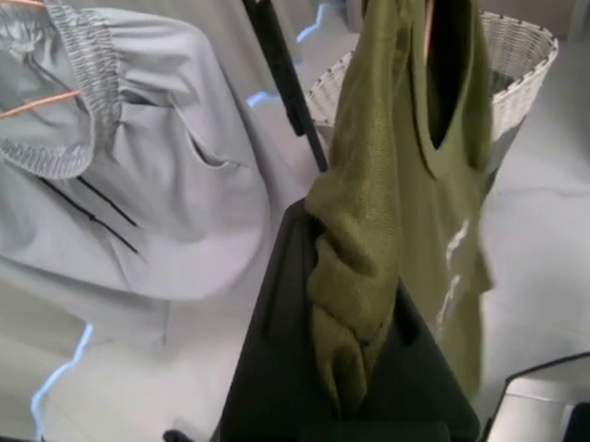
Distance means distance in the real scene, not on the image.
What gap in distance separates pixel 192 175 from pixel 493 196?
99.3cm

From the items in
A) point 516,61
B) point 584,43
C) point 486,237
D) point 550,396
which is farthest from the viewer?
point 584,43

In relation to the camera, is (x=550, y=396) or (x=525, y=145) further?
(x=525, y=145)

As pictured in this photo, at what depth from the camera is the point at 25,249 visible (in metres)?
0.535

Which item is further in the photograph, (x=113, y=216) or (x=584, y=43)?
(x=584, y=43)

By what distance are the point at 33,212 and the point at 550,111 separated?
1420 millimetres

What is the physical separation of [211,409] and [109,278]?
0.682 metres

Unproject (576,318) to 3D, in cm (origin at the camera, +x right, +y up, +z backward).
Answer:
(65.8, -23.0, -101.7)

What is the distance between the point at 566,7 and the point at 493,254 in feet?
2.912

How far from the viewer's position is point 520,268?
3.665 ft

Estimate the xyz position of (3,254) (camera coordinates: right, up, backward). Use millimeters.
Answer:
(-362, -42, -521)

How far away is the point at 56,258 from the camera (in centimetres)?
56.1

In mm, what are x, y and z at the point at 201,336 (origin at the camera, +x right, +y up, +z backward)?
(-276, -343, -1271)

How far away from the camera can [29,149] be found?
1.484 ft

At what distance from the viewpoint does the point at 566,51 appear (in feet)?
4.739

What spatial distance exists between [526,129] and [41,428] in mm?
1724

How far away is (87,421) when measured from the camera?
1.230m

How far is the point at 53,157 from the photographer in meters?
0.453

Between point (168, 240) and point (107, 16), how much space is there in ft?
1.058

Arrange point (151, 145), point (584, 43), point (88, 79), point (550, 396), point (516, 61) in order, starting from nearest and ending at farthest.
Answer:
point (88, 79), point (151, 145), point (550, 396), point (516, 61), point (584, 43)

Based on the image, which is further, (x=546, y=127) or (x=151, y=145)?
(x=546, y=127)

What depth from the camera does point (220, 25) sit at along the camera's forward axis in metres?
1.461

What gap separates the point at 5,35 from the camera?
0.378 m
